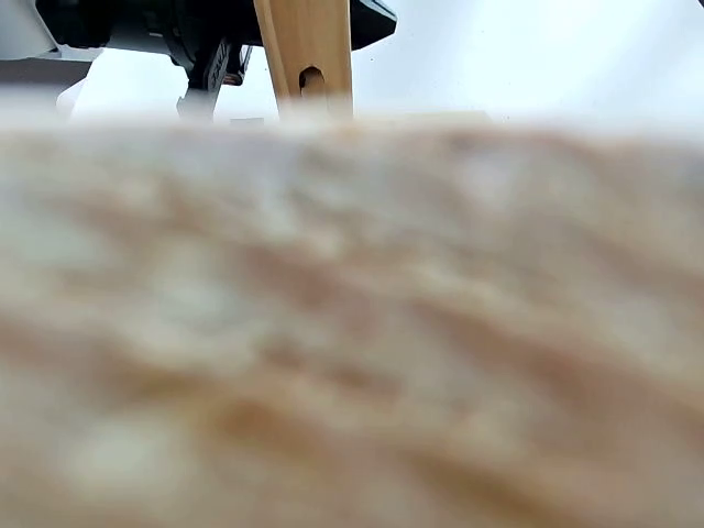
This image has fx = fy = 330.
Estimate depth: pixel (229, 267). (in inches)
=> Approximately 3.6 inches
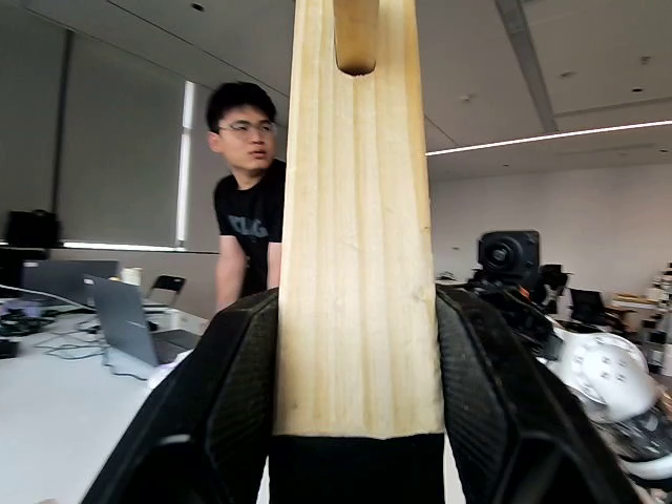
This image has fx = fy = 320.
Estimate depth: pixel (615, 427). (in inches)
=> Approximately 10.0 inches
